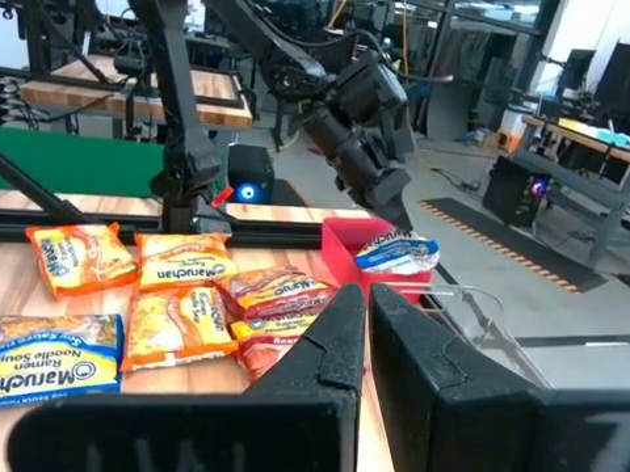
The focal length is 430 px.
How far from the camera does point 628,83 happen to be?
3283mm

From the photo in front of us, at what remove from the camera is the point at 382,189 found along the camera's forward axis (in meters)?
0.504

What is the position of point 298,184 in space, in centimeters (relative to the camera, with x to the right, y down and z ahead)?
(-13.0, -42.1, 349.8)

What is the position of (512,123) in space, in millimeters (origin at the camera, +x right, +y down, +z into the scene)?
(2527, -1435, 5351)

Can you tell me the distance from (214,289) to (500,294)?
7.522 feet

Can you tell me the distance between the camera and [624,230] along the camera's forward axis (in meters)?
3.288

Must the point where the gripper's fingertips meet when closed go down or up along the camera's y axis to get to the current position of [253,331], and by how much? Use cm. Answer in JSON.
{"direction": "down", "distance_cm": 9.4}

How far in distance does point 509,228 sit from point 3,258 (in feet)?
11.548

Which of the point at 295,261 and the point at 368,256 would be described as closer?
the point at 368,256

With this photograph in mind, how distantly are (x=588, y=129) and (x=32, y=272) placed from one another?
3627 mm

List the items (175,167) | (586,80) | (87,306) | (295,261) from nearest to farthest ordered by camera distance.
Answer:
(87,306), (175,167), (295,261), (586,80)

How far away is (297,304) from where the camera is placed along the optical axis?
0.556 meters

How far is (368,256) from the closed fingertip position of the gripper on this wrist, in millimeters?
519

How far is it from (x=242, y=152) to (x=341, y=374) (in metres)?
2.484

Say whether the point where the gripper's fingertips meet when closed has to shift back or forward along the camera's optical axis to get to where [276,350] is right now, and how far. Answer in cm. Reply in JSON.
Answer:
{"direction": "forward", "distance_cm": 36.8}

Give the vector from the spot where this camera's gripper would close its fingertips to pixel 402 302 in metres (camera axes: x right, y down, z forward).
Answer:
(0.004, -0.003, -0.016)

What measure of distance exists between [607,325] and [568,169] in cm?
149.3

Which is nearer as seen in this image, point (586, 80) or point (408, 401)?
point (408, 401)

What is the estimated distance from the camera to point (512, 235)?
10.919ft

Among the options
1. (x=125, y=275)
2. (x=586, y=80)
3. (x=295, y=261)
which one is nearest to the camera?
(x=125, y=275)

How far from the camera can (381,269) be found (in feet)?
2.004

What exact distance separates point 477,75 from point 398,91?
218.42 inches

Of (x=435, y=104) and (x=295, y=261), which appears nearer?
(x=295, y=261)

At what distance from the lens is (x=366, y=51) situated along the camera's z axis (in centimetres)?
50.5

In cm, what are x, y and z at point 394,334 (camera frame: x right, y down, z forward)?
(1.4, 1.8, 7.7)

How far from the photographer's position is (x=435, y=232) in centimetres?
315.0

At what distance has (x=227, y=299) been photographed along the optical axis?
57.0cm
